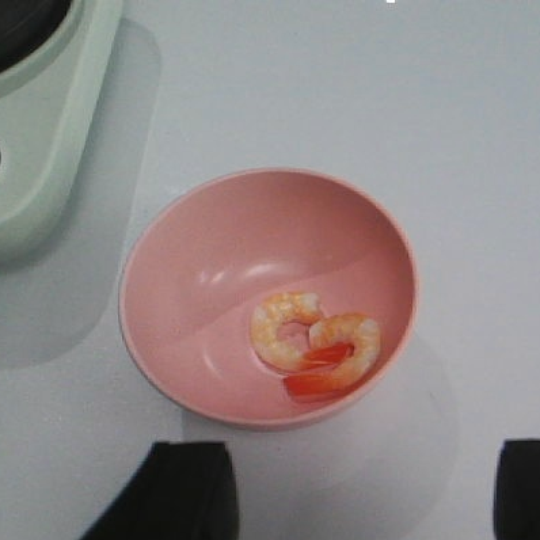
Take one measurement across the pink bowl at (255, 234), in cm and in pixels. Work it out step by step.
Real size ≈ 13.2 cm
Opposite edges: (123, 280), (412, 316)
Size in pixels = √((412 - 123)² + (316 - 280)²) = 291 px
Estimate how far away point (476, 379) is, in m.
0.347
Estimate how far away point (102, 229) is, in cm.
39.0
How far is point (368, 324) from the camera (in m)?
0.335
